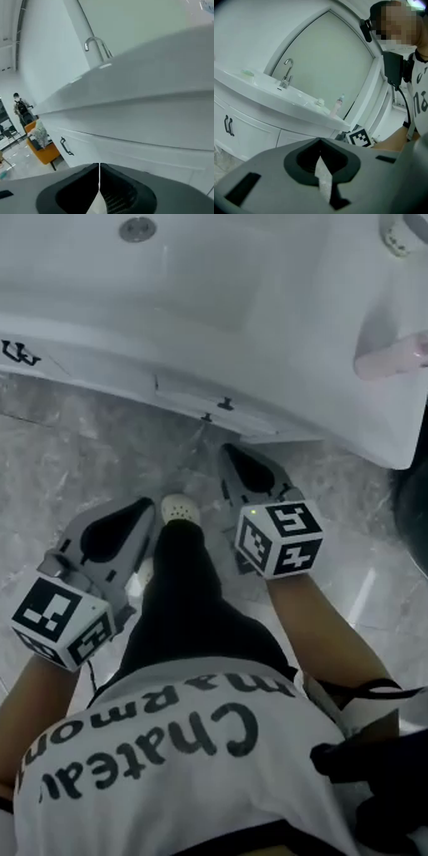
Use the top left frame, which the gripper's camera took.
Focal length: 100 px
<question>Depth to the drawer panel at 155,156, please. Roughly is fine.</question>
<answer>approx. 16 centimeters</answer>
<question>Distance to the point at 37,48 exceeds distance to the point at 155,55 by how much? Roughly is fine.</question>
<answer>approx. 116 centimeters</answer>
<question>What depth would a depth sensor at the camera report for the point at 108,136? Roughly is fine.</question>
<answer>approx. 21 centimeters</answer>
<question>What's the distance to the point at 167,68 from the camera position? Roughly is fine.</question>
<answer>approx. 7 centimeters</answer>
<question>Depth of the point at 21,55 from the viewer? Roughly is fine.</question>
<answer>approx. 190 centimeters</answer>
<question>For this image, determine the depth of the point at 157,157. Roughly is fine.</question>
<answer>approx. 15 centimeters</answer>
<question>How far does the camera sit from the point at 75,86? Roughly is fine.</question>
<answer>approx. 15 centimeters</answer>
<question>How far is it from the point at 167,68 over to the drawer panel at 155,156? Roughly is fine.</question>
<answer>approx. 15 centimeters</answer>
